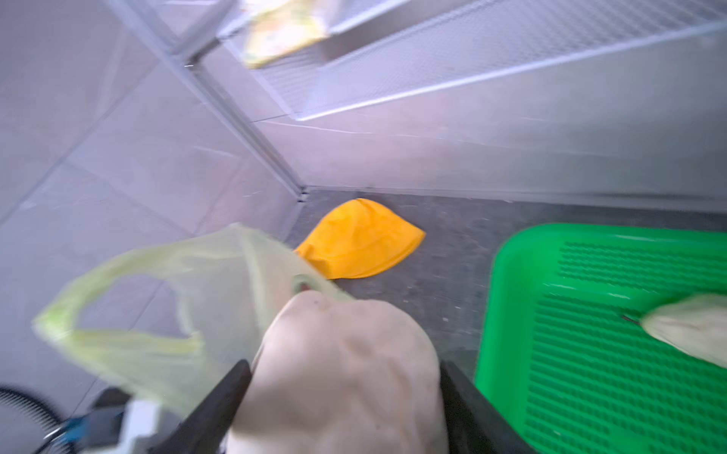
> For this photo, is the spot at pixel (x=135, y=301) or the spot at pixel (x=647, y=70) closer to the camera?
the spot at pixel (x=647, y=70)
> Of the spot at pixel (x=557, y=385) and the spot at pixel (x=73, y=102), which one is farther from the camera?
the spot at pixel (x=73, y=102)
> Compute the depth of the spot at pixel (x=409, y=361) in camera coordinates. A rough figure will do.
~8 cm
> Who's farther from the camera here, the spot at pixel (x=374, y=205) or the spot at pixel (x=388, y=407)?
the spot at pixel (x=374, y=205)
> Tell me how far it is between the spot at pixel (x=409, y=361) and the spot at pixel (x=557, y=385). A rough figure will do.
~35 cm
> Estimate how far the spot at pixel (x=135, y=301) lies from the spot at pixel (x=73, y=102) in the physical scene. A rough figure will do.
~37 cm
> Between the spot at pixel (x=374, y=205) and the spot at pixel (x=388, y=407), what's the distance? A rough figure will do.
~50 cm
